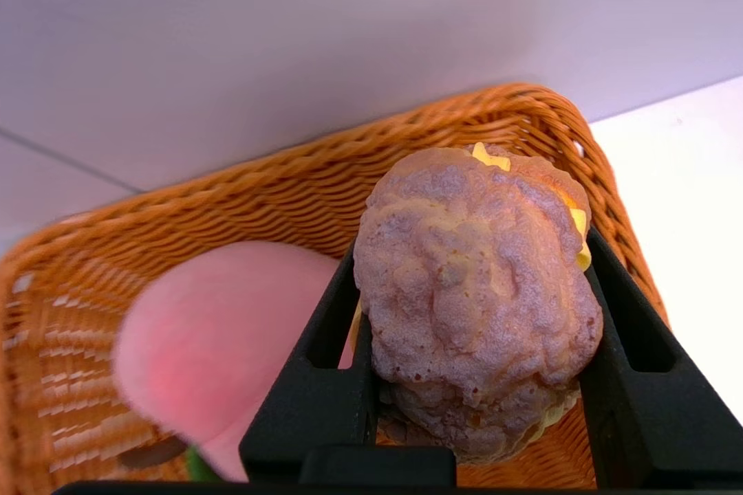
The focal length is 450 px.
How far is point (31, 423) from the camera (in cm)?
20.5
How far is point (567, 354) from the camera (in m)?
0.088
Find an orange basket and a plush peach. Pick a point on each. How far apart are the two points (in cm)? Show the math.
Orange basket: pixel (287, 198), depth ≈ 22.3 cm
Plush peach: pixel (217, 317), depth ≈ 18.2 cm
Gap in the image plane ≈ 5.6 cm
Depth gap = 22.3 − 18.2 = 4.1 cm
Total distance = √(gap in the image plane² + depth gap²) = √(5.6² + 4.1²) = 6.9 cm
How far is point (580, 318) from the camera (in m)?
0.090
